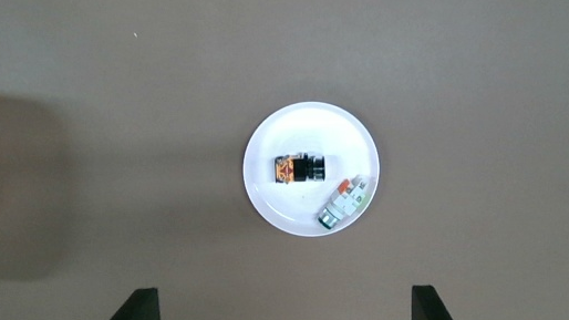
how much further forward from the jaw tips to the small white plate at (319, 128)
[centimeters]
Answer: Estimated 42.9 cm.
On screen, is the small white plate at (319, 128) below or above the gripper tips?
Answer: The small white plate at (319, 128) appears above the gripper tips in the shot.
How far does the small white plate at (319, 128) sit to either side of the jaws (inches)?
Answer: For the small white plate at (319, 128): 0.9 in right.
